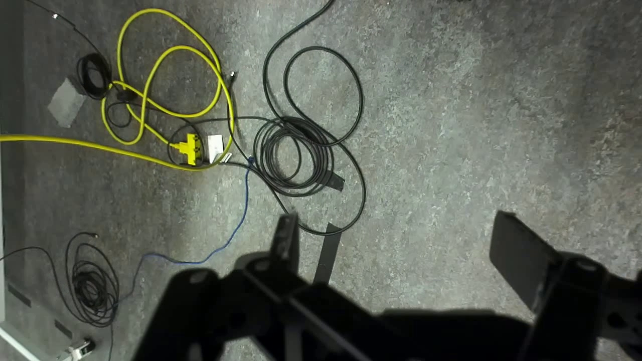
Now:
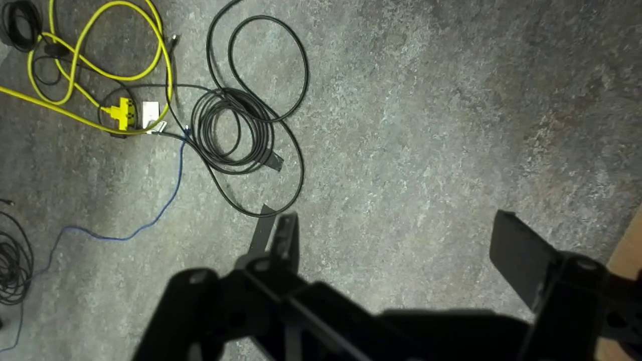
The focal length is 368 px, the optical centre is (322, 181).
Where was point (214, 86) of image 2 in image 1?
[273, 116]
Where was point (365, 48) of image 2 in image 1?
[417, 67]
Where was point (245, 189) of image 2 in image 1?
[309, 210]
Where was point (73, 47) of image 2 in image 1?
[141, 92]
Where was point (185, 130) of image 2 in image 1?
[249, 159]
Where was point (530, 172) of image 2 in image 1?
[600, 175]
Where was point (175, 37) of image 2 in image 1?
[233, 74]
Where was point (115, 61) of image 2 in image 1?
[179, 101]
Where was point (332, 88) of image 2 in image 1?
[387, 109]
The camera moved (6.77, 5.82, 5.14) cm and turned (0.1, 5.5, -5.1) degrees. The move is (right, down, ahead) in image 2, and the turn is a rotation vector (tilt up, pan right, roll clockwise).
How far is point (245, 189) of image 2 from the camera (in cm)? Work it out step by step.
In image 1: (309, 210)
Lens distortion: small
Corrected for the turn = (309, 210) rotated by (-0.1, -5.5, 5.1) degrees = (271, 208)
Disparity in x = 271 - 245 = 26 px
Pixels from centre = 271 - 322 = -51 px
Depth = (focal length * move right - pixels from centre * move ahead) / disparity = (368 * 6.77 - (-51) * 5.14) / 26 = (2491.36 - (-262.14)) / 26 = 2753.5 / 26 = 105.9 cm
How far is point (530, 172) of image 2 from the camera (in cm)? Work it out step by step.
In image 1: (600, 175)
Lens distortion: small
Corrected for the turn = (600, 175) rotated by (-0.1, -5.5, 5.1) degrees = (548, 198)
Disparity in y = 198 - 172 = 26 px
Pixels from centre = 198 - 181 = 17 px
Depth = (focal length * move down - pixels from centre * move ahead) / disparity = (368 * 5.82 - 17 * 5.14) / 26 = (2141.76 - 87.38) / 26 = 2054.38 / 26 = 79.0 cm
